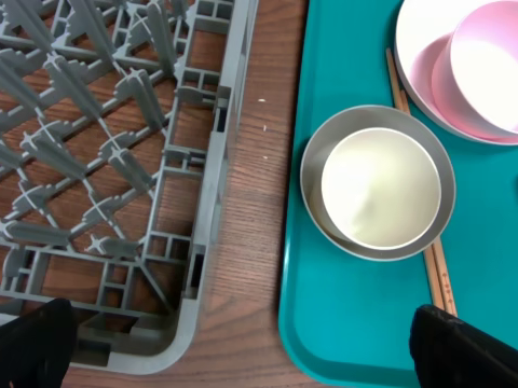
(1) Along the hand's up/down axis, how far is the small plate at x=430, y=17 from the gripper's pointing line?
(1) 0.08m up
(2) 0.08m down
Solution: 1
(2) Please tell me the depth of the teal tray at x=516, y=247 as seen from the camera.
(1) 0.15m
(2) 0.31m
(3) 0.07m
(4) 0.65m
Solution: 2
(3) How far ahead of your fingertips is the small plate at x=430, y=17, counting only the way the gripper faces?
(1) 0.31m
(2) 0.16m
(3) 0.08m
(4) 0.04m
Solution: 1
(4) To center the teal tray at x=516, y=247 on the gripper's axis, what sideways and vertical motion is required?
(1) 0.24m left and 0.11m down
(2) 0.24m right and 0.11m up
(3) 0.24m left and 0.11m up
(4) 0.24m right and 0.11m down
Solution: 4
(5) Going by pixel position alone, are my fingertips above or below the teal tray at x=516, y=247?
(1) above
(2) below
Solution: 2
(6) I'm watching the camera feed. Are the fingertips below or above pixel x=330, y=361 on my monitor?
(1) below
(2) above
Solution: 2
